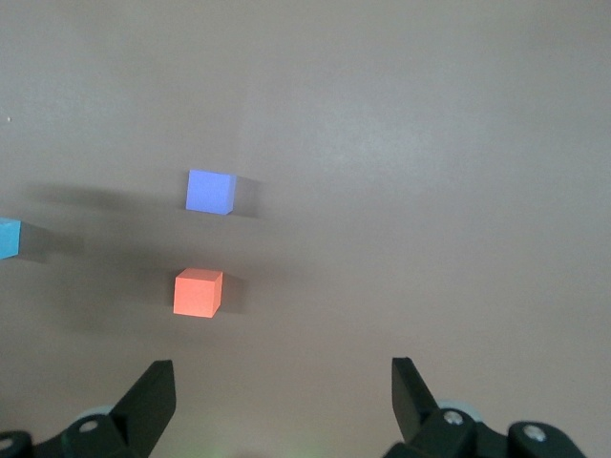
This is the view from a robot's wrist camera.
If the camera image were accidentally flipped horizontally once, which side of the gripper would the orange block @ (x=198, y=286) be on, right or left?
Right
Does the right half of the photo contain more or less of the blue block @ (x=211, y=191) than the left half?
Less
